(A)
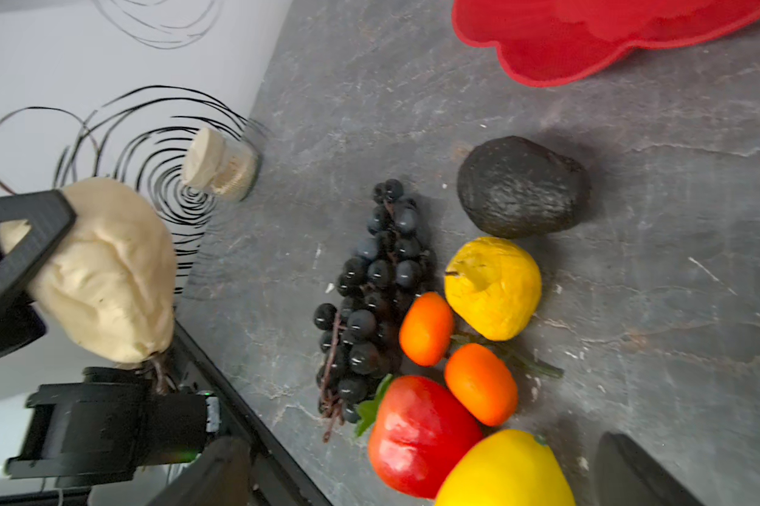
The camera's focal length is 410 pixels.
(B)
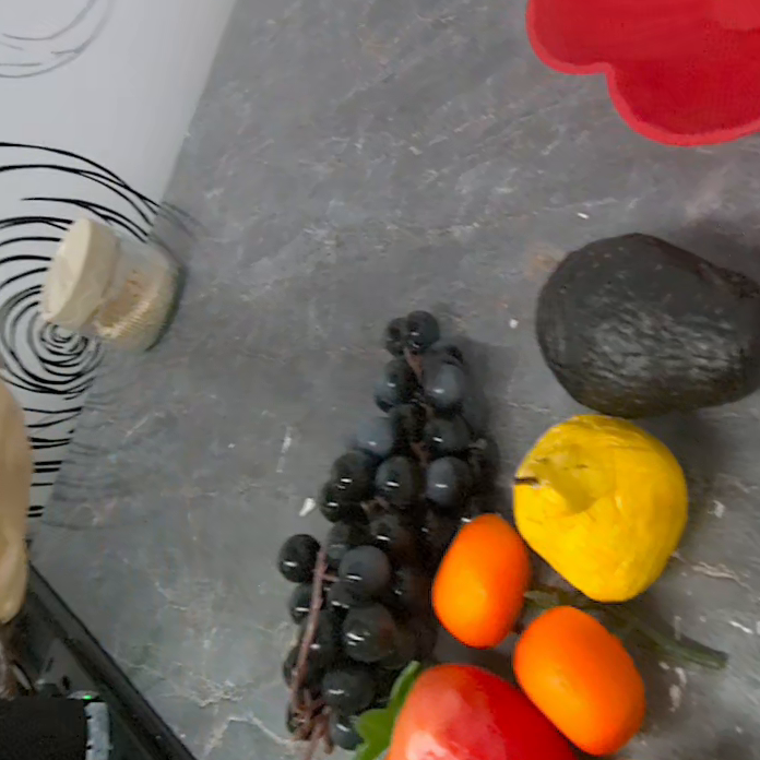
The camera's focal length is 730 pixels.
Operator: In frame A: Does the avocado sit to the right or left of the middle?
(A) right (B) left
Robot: A
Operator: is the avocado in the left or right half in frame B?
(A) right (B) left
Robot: A
